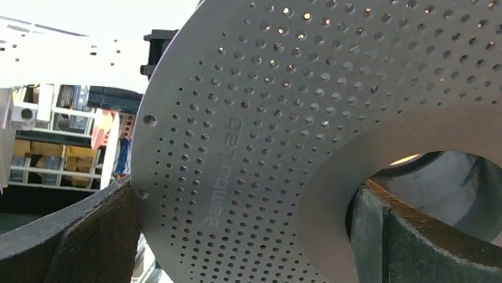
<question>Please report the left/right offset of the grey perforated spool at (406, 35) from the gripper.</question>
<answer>Roughly 43 millimetres to the right.</answer>
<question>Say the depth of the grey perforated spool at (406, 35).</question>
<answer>Depth: 101 millimetres.</answer>
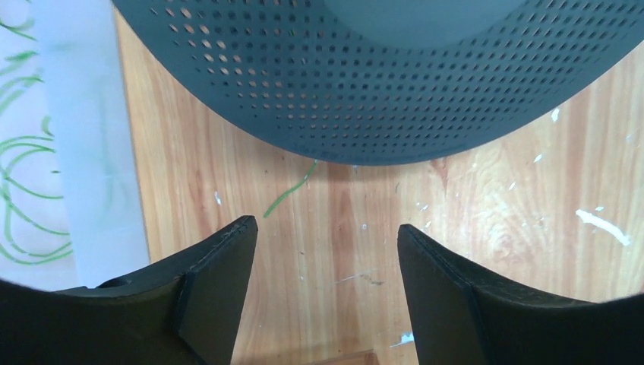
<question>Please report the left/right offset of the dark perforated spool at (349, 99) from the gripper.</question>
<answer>Roughly 9 millimetres to the right.</answer>
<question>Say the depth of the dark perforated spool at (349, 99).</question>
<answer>Depth: 123 millimetres.</answer>
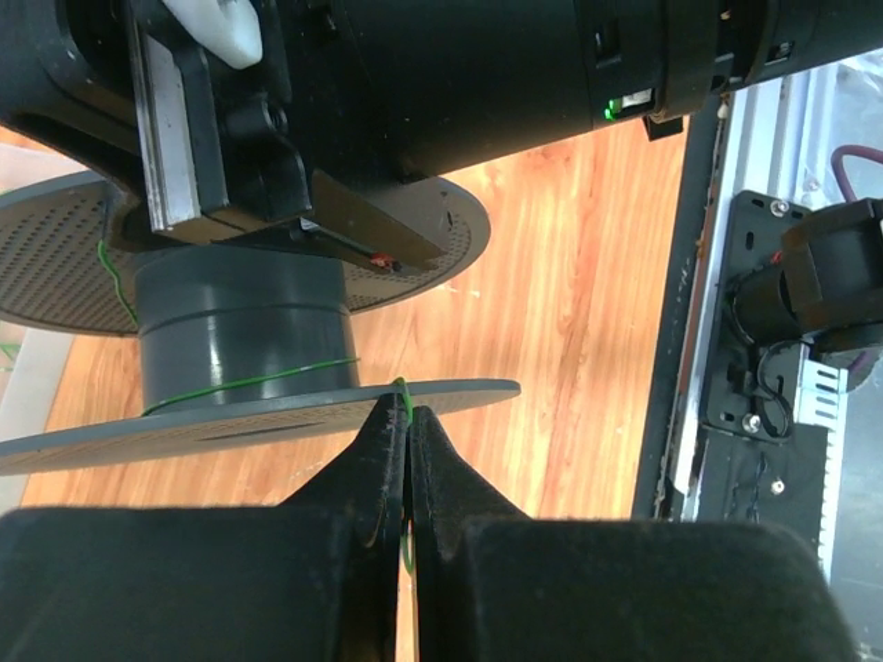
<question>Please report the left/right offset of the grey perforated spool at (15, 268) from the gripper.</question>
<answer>Roughly 124 millimetres to the left.</answer>
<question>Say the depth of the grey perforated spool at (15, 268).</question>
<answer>Depth: 185 millimetres.</answer>
